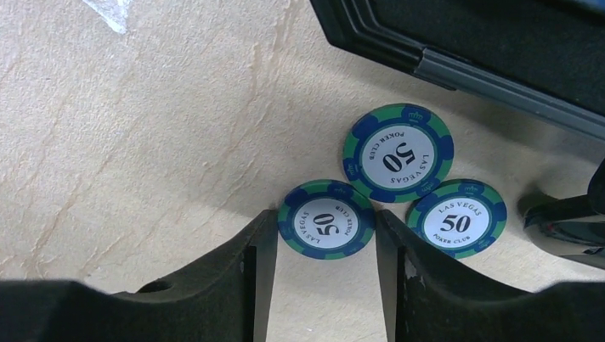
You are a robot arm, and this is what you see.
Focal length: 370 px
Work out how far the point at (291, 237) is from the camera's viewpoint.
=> Around 154 millimeters
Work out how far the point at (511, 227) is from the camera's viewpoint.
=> Around 146 millimeters
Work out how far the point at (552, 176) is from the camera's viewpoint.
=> Around 132 millimeters
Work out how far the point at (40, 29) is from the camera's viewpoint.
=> Around 122 millimeters
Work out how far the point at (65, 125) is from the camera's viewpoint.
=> Around 139 millimeters
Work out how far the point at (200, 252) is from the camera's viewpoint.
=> Around 168 millimeters
